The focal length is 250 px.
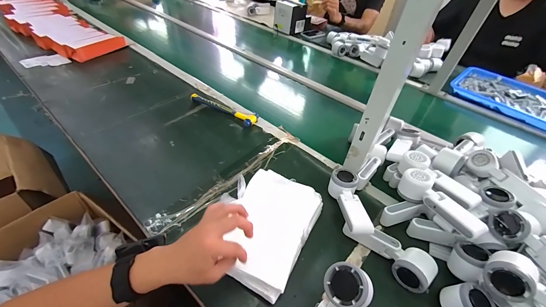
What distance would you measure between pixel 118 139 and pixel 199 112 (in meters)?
0.239

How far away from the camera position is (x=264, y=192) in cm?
51.9

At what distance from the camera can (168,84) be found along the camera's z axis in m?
0.892

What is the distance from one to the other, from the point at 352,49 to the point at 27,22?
1428mm

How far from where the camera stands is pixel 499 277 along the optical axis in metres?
0.371

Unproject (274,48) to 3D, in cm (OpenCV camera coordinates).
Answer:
(0.7, -63.6, 149.2)

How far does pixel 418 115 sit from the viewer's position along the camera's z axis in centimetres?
105.7

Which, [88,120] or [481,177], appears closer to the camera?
[481,177]

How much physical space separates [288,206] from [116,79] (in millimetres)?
799

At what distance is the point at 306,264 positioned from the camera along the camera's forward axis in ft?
1.514

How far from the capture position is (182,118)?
757mm

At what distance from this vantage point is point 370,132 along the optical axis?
0.510 metres

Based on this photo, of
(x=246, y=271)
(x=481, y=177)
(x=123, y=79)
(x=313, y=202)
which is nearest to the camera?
(x=246, y=271)

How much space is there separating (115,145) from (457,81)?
1.292 meters

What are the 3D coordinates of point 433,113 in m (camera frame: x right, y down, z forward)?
(0.669, -0.165, 1.029)

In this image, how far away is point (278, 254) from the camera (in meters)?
0.433

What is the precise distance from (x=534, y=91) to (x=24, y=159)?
84.25 inches

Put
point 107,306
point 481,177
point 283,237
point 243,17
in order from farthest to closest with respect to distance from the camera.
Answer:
1. point 243,17
2. point 481,177
3. point 283,237
4. point 107,306

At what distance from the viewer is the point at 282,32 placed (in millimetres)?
1367

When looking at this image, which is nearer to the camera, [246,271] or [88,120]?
[246,271]

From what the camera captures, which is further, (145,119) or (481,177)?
(145,119)

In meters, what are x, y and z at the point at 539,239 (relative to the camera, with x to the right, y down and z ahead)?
(0.452, 0.146, 0.417)

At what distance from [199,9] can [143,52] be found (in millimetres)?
865
